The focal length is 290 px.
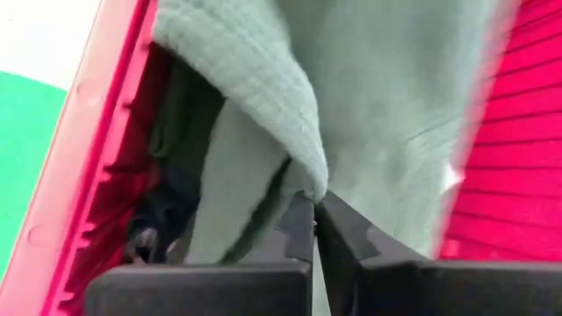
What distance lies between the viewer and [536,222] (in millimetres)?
307

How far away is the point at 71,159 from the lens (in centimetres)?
12.5

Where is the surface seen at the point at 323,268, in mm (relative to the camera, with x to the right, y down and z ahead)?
(13, 34, 88)

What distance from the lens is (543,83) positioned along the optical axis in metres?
0.33

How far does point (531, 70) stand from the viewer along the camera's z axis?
0.35 meters

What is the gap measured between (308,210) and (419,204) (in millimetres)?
169

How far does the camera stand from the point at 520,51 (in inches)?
14.42

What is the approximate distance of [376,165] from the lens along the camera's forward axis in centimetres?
21.1

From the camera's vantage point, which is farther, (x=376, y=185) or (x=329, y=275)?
(x=376, y=185)

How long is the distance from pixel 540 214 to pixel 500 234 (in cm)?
4.8

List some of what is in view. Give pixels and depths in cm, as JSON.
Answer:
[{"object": "green garment", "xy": [306, 183], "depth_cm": 10.1}]

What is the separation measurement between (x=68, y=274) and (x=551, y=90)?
18.37 inches

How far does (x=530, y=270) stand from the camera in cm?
3.4

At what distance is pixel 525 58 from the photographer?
14.08 inches

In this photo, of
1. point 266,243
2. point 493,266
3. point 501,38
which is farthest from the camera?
point 501,38

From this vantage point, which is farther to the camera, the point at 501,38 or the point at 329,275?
the point at 501,38

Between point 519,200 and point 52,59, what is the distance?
1.781 ft

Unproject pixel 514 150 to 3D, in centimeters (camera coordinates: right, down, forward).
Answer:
(28.9, -0.9, 34.6)
